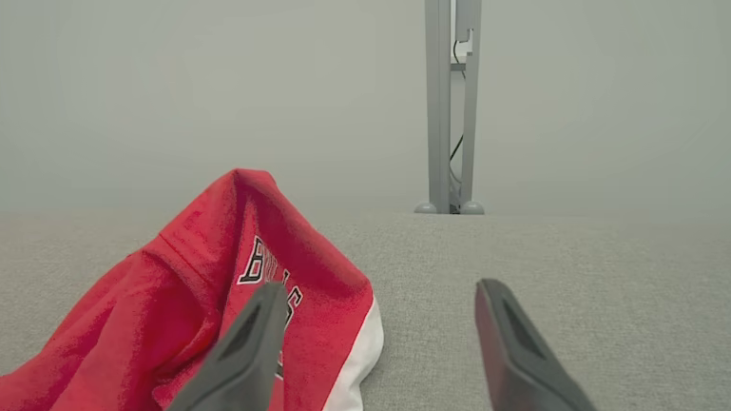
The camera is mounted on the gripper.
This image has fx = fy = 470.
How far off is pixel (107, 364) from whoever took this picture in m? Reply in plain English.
Approximately 0.193 m.
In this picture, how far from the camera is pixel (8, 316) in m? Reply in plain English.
I'd say 0.360 m.
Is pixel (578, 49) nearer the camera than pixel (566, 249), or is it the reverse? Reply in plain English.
Going with pixel (566, 249).
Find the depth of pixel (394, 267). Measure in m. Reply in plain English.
Around 0.381 m.
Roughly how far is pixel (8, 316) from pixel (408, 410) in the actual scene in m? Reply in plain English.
0.325 m or so.
